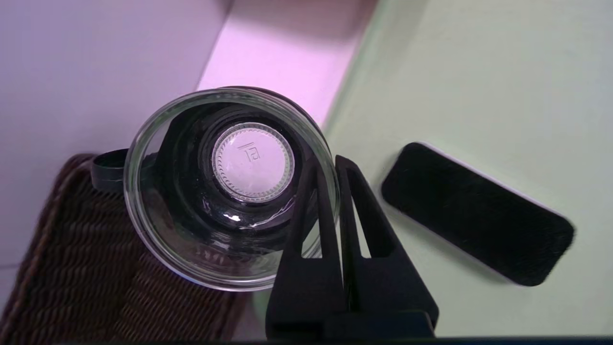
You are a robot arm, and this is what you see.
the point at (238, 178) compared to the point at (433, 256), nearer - The point at (238, 178).
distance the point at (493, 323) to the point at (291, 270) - 24.7cm.
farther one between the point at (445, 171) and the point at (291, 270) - The point at (445, 171).
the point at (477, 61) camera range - 25.8cm.
